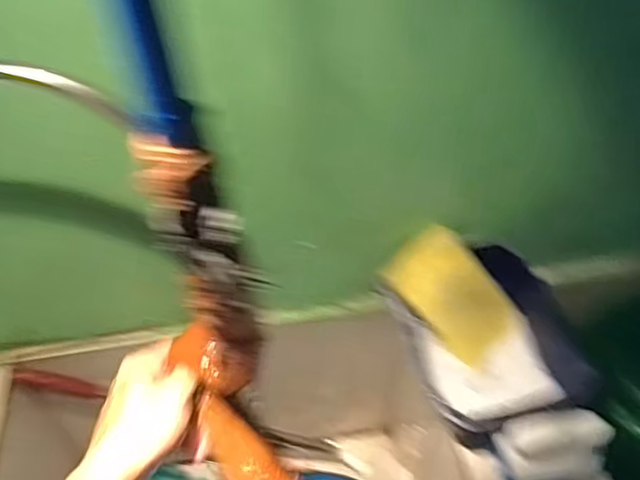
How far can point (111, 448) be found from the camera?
0.407m

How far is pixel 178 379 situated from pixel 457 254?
1.206 ft

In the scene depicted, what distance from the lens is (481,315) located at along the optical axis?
0.708m

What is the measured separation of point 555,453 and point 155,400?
15.59 inches

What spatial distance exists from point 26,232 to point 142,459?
45.1 centimetres

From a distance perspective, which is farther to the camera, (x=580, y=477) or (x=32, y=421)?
(x=32, y=421)

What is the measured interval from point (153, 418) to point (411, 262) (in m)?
0.351

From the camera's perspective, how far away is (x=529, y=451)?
619mm

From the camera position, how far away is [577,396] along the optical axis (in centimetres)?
67.0

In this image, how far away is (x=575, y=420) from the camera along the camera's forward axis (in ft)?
2.010

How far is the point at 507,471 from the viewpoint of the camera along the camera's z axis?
63.7cm

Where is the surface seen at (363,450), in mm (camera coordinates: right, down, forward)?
(66, 329, 993)

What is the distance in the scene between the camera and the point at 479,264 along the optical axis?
713mm

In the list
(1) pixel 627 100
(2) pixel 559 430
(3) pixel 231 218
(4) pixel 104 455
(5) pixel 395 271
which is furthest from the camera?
(1) pixel 627 100

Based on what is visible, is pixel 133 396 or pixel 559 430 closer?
pixel 133 396

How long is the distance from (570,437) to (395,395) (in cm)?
45.8

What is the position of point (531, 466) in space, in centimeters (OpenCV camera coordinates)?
(20.4, 21.9, 62.5)

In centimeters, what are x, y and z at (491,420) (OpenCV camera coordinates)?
(16.2, 17.1, 61.1)

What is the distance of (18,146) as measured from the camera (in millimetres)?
627

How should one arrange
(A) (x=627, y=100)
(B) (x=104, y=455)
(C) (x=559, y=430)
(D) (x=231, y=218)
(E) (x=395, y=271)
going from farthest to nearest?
(A) (x=627, y=100) → (E) (x=395, y=271) → (C) (x=559, y=430) → (B) (x=104, y=455) → (D) (x=231, y=218)

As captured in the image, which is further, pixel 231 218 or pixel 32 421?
pixel 32 421

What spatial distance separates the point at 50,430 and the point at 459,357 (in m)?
0.487

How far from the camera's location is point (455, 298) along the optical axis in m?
0.701
